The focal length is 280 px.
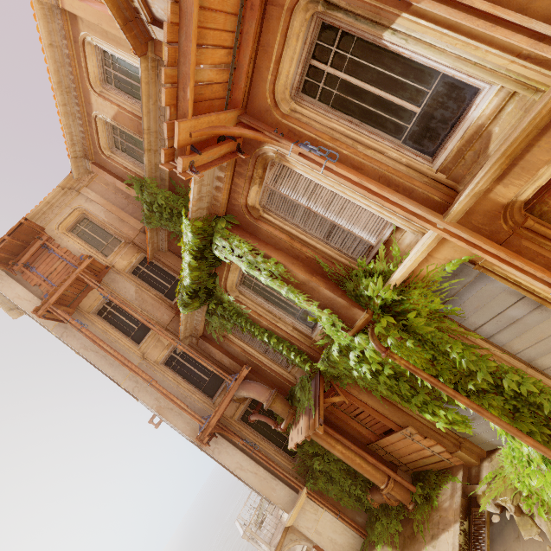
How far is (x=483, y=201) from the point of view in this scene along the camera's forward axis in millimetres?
4064

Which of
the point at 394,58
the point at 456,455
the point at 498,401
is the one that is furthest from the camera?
the point at 456,455

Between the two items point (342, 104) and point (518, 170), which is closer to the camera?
point (518, 170)

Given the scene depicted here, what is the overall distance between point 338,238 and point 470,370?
12.1 ft

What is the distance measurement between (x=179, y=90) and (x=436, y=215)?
13.7 feet

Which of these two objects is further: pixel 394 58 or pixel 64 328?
pixel 64 328

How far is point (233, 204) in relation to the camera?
250 inches

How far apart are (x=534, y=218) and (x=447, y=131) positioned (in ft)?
6.00

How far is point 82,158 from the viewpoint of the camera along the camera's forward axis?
37.3ft

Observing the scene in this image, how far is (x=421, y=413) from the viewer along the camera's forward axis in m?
6.62

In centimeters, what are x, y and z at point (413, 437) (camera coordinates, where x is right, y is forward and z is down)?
(382, 769, 449)

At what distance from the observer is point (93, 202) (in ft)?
43.9

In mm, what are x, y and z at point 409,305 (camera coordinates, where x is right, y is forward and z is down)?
(2645, 5459, 597)

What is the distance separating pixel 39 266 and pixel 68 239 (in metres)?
1.68

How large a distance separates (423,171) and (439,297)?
230cm

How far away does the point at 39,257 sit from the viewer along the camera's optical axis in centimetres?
1244

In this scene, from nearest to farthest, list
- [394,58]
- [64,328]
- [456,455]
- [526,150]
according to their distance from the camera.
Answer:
[526,150], [394,58], [456,455], [64,328]

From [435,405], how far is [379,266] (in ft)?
12.1

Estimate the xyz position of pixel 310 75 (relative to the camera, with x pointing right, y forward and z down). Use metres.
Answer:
(0.60, 4.65, -3.35)

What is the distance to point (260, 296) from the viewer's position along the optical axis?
8334 mm

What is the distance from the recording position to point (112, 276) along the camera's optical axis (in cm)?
1226

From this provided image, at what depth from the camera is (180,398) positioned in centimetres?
1075

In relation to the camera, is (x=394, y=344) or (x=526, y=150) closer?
(x=526, y=150)
